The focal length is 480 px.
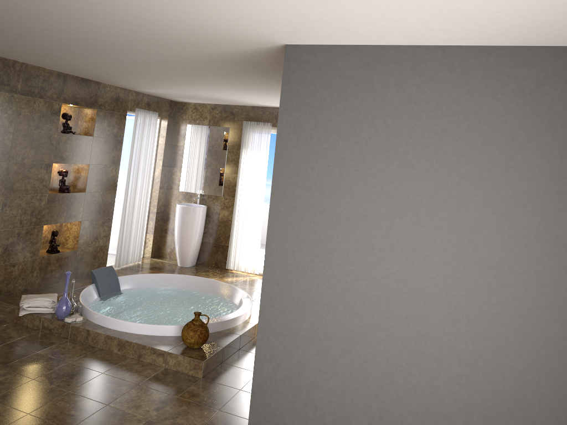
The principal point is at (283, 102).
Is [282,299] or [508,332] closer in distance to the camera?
[508,332]

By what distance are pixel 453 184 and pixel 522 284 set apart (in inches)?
23.8

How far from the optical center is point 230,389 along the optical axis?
3.58 meters

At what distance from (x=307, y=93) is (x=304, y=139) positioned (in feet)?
0.98

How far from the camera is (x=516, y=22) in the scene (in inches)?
90.1

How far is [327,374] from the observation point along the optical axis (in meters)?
2.78

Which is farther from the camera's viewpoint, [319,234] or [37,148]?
[37,148]

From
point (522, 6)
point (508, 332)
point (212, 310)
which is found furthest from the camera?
point (212, 310)

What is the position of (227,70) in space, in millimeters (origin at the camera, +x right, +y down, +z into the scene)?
(-513, -295, 4413)

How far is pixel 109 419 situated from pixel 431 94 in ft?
9.38

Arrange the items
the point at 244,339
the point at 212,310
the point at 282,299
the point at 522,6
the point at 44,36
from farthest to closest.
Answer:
the point at 212,310 → the point at 244,339 → the point at 44,36 → the point at 282,299 → the point at 522,6

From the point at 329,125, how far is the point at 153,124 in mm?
4855

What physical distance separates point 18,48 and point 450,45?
3701 mm

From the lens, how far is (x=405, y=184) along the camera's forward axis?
2782 mm

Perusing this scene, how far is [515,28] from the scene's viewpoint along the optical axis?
2.37 m

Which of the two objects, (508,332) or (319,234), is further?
(319,234)

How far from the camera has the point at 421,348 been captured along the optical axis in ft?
8.62

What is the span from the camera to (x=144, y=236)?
24.6 feet

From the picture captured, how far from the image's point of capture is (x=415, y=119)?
9.23 feet

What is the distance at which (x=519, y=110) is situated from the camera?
263 centimetres

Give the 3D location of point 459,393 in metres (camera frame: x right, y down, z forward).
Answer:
(0.93, 1.54, 2.53)

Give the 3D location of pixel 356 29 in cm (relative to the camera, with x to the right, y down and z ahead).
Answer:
(41, -41, 267)

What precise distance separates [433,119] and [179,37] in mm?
1745
